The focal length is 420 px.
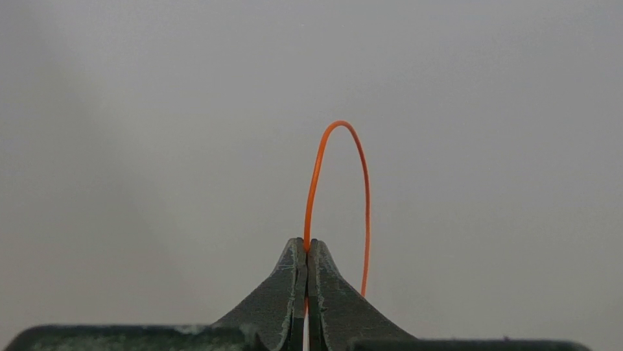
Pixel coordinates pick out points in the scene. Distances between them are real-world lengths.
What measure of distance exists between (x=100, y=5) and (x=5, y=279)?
0.24m

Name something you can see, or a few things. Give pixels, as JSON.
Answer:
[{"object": "orange cable", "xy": [338, 122]}]

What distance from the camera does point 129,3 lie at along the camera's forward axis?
0.845ft

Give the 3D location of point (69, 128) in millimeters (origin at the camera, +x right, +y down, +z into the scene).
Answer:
(-166, -32, 288)

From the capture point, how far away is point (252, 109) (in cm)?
26.6

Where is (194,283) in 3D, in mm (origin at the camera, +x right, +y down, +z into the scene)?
(-89, 82, 313)

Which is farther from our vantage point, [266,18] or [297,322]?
[266,18]

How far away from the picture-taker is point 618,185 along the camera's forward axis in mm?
249

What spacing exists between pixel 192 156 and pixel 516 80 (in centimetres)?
20.4

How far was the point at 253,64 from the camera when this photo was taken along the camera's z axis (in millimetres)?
258

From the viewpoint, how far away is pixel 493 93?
9.62 inches

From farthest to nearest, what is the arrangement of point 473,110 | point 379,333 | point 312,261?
point 473,110 > point 312,261 > point 379,333

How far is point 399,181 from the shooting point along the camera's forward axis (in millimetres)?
267

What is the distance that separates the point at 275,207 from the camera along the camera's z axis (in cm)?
28.4

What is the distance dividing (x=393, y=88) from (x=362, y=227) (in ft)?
0.30

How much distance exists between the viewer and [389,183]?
268 mm

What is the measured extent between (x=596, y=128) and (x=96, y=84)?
30.7 cm

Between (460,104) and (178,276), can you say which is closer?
(460,104)
